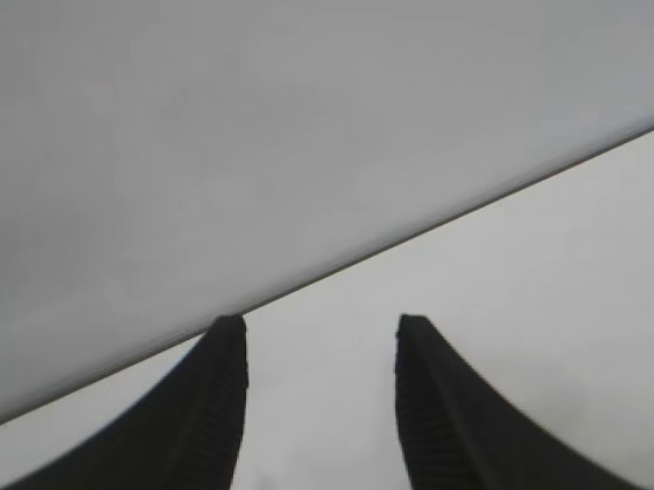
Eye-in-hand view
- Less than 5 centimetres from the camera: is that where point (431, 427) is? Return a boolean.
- False
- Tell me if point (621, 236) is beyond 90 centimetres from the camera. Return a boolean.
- False
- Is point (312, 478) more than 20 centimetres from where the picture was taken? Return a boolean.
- True
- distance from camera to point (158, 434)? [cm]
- 7.9 centimetres
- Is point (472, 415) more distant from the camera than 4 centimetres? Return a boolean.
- True
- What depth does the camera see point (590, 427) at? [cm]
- 36.0 centimetres
